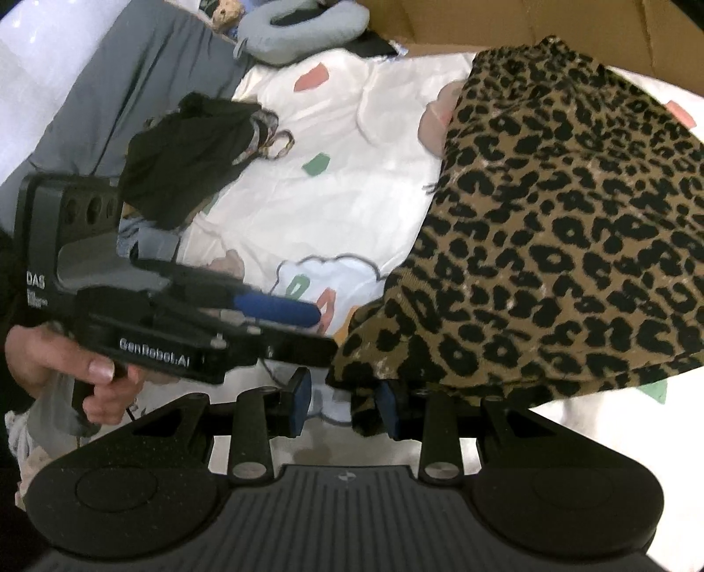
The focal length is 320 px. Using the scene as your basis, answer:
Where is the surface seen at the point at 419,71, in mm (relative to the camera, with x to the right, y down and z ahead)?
(110, -354, 417)

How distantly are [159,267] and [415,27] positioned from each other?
2.293 ft

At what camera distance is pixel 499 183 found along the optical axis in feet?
0.756

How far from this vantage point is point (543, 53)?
26.1 centimetres

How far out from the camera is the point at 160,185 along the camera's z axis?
0.422m

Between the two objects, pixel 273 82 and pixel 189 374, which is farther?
pixel 273 82

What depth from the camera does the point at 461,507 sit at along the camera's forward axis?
4.3cm

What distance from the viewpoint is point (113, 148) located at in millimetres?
540

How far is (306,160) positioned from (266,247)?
0.150 meters

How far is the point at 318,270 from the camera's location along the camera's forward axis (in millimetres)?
289

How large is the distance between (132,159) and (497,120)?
0.503 meters

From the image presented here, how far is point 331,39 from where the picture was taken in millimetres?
495

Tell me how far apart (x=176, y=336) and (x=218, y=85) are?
0.705m

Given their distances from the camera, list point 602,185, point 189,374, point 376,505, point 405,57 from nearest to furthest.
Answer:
point 376,505 → point 189,374 → point 602,185 → point 405,57

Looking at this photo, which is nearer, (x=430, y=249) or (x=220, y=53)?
(x=430, y=249)

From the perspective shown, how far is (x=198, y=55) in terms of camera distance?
1.760 ft

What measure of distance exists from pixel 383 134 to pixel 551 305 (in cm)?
28.6

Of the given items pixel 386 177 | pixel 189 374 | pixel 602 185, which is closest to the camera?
pixel 189 374

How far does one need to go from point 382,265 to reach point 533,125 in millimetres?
189

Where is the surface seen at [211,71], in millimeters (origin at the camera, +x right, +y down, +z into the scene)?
(-307, -507, 562)

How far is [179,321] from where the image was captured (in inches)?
5.51

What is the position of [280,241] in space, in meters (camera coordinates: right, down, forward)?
(-0.073, -0.060, 0.342)

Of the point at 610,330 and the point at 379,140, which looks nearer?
the point at 610,330
